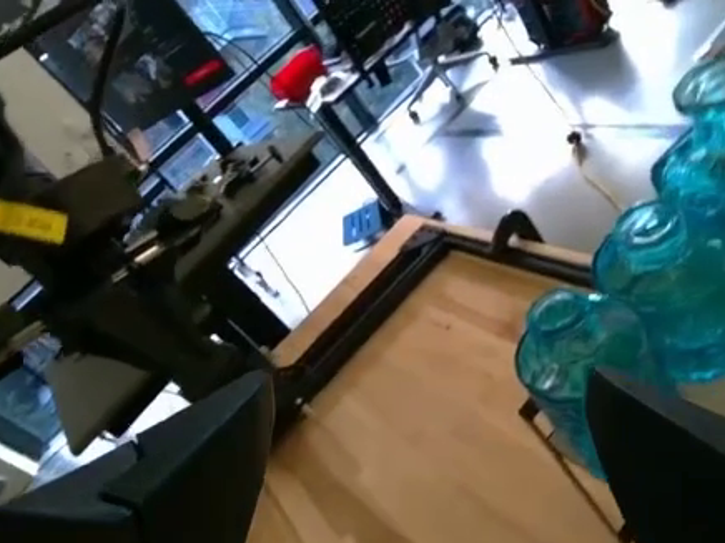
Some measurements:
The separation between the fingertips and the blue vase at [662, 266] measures 19.1 cm.
